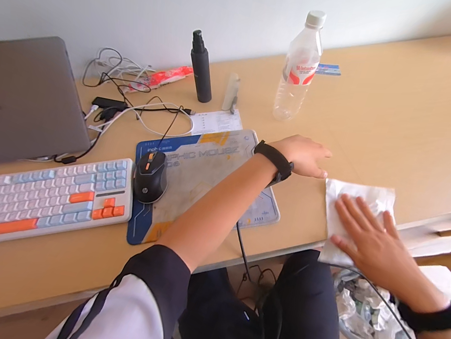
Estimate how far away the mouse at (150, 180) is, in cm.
41.5
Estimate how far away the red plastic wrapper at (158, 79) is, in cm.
58.5
